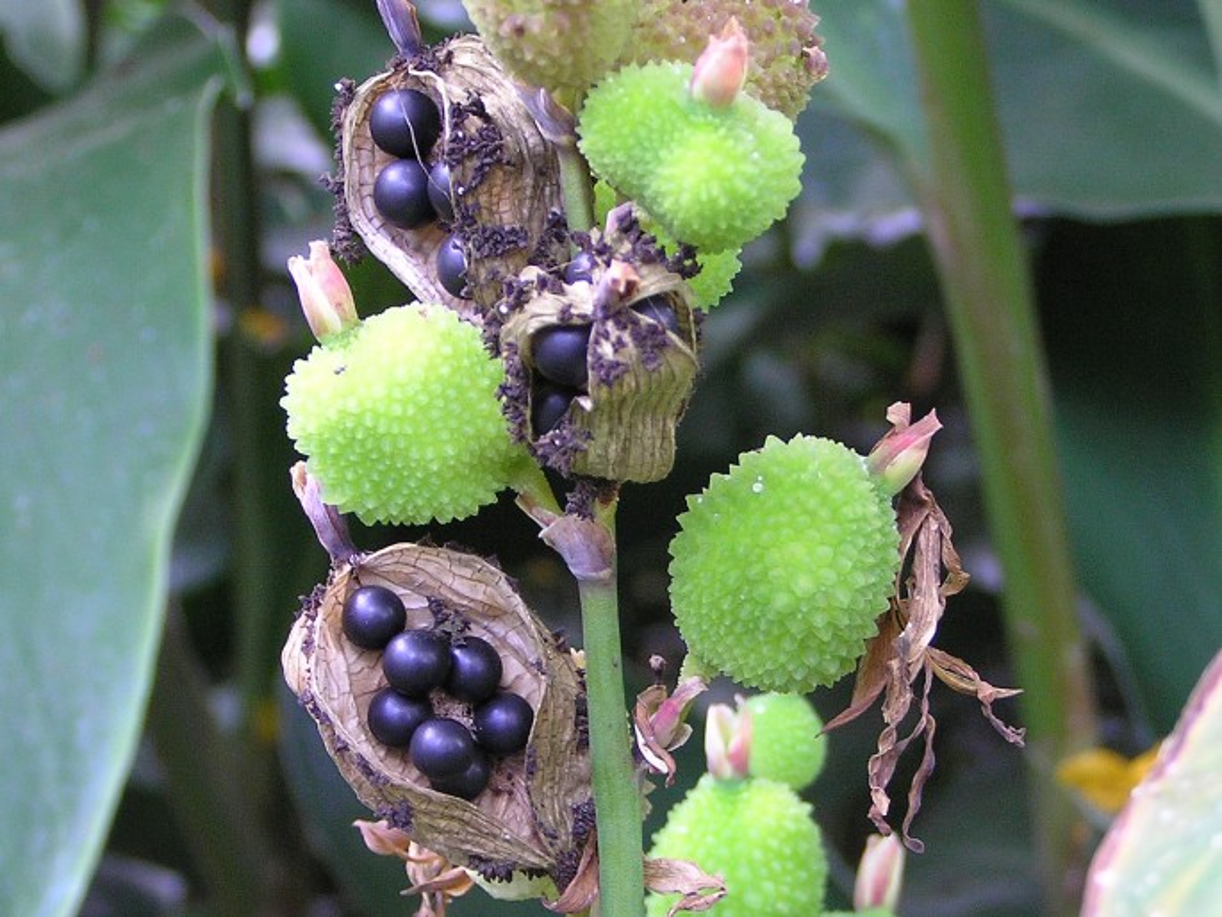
Prompt: What is the Euclidean distance between the dried brown seed pod at (532, 669) and the spot at pixel (86, 348)?
Response: Around 0.105 m.

Prompt: What is the true 3D distance from the warty green fruit at (785, 566) to the dried flower remnant at (916, 650)?
Response: I get 0.014 m.

Prompt: Straight-line distance, the spot at pixel (462, 156) to the spot at pixel (172, 400)?
Response: roughly 0.086 m

Prompt: If I'm looking through this camera, how far away is the dried brown seed pod at (532, 669)?
Response: About 0.183 m.

